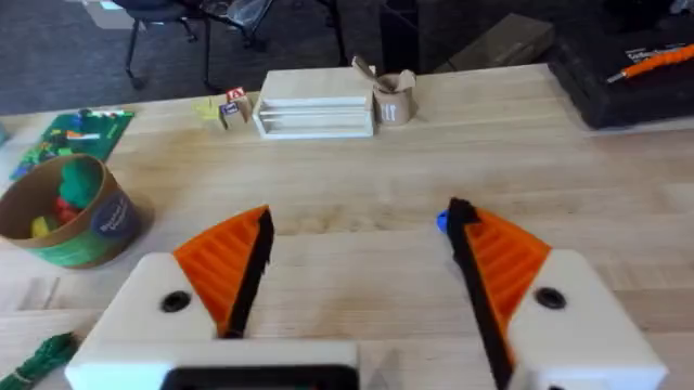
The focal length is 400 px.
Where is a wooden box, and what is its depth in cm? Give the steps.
Position in the image: (315, 103)
Opposite edges: (255, 104), (375, 102)
Apparent size = √((375 − 255)² + (104 − 102)²) = 120 px
Physical size ≈ 19.5 cm
Distance from the camera = focal length × physical size ÷ apparent size = 400 × 19.5 ÷ 120 = 65.0 cm
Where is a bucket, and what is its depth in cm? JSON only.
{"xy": [98, 221], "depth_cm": 50.1}
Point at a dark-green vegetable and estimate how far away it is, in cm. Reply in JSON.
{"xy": [45, 355], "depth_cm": 45.3}
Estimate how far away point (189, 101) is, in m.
0.758
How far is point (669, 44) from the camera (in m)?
0.581
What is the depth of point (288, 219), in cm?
55.7
